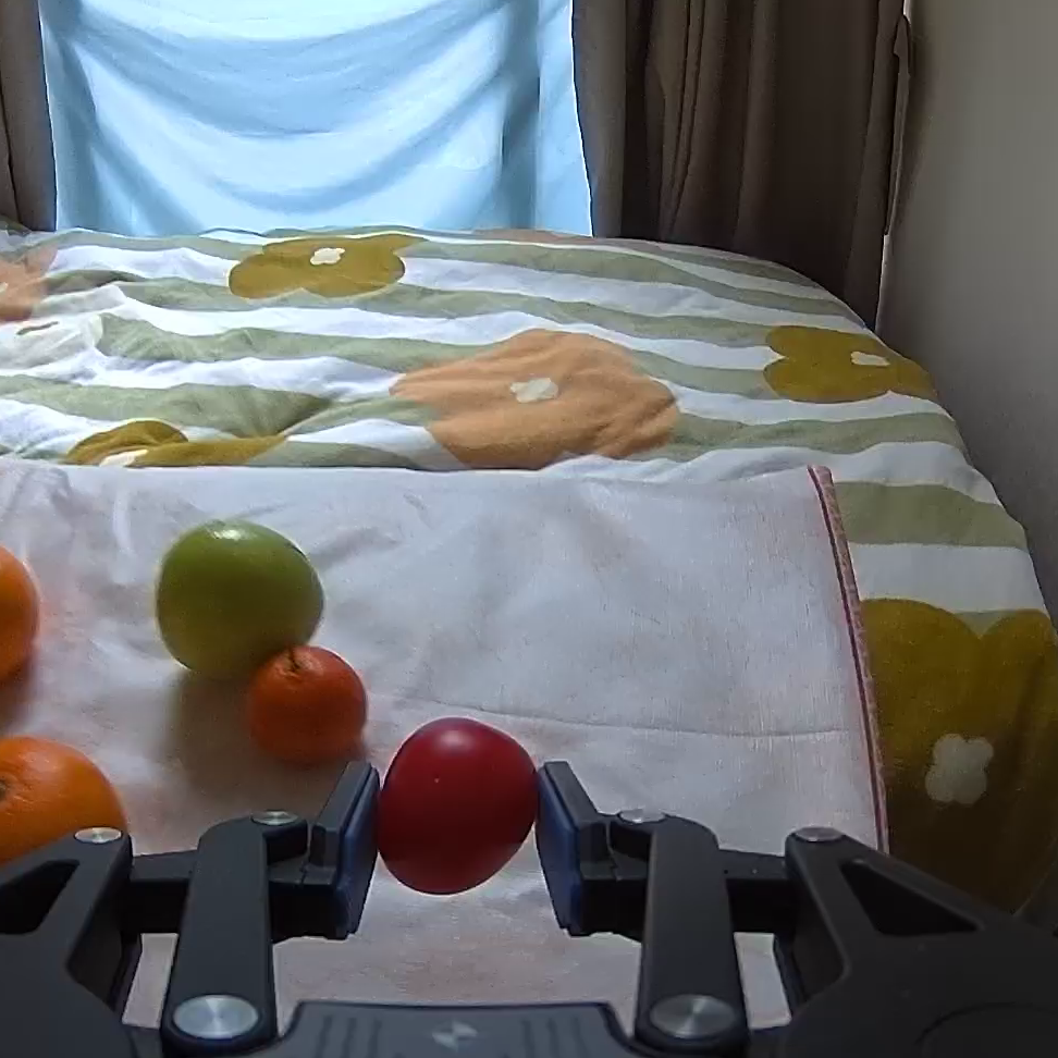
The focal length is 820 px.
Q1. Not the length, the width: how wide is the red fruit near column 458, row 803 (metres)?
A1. approximately 0.03 m

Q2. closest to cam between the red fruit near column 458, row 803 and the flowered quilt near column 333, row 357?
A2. the red fruit

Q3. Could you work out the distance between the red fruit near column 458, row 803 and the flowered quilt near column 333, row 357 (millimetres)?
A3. approximately 804 mm

